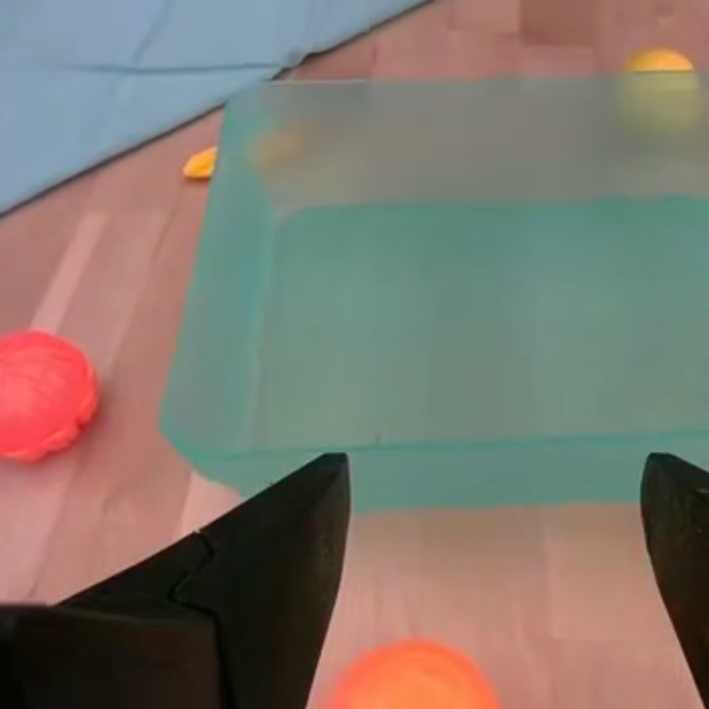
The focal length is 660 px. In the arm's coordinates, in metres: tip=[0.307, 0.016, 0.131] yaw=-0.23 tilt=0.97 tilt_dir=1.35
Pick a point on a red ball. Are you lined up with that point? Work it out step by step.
Red ball: pixel (23, 394)
Where the gripper would land if it went straight down: (474, 663)
Offset right in the picture ~ -0.168 m
Offset up in the picture ~ 0.085 m
Picture right, in the arm's axes = (cos(yaw), sin(yaw)) = (cos(-0.23), sin(-0.23)) = (0.974, -0.228)
Picture up, in the arm's axes = (-sin(yaw), cos(yaw)) = (0.228, 0.974)
Move = offset right * picture right + offset up * picture up = -0.168 * (0.974, -0.228) + 0.085 * (0.228, 0.974) = (-0.144, 0.121) m
Goal = tip + move = (0.307, 0.016) + (-0.144, 0.121) = (0.163, 0.137) m
Length of the move = sqrt((-0.144)**2 + 0.121**2) = 0.188 m
Lined up (within 0.02 m)? 0.188 >= 0.02, so no
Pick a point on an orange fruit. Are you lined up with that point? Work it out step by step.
Orange fruit: pixel (411, 683)
Where the gripper would land if it went straight down: (474, 663)
Offset right in the picture ~ -0.020 m
Offset up in the picture ~ -0.013 m
Picture right, in the arm's axes = (cos(yaw), sin(yaw)) = (cos(-0.23), sin(-0.23)) = (0.974, -0.228)
Picture up, in the arm's axes = (-sin(yaw), cos(yaw)) = (0.228, 0.974)
Move = offset right * picture right + offset up * picture up = -0.020 * (0.974, -0.228) + (-0.013) * (0.228, 0.974) = (-0.022, -0.008) m
Goal = tip + move = (0.307, 0.016) + (-0.022, -0.008) = (0.285, 0.008) m
Length of the move = sqrt((-0.022)**2 + (-0.008)**2) = 0.023 m
Lined up (within 0.02 m)? 0.023 >= 0.02, so no
